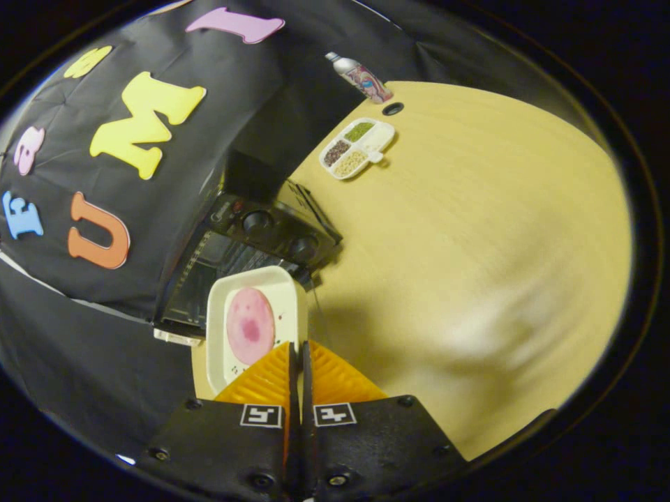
Operator: From where this photo was taken, how far away is the point at <414, 160>, in cm? Answer in JSON.
Robot: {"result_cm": 30.0}
Operator: From where this photo was taken, how far away is the point at <254, 143>, in cm? Answer in JSON.
Robot: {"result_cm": 53.3}
Operator: From where this photo was taken, how far away is the point at <458, 316>, in cm? Answer in JSON.
Robot: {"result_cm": 19.3}
Operator: From where this photo was taken, how far away is the point at <232, 123>, in cm? Answer in JSON.
Robot: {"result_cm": 46.6}
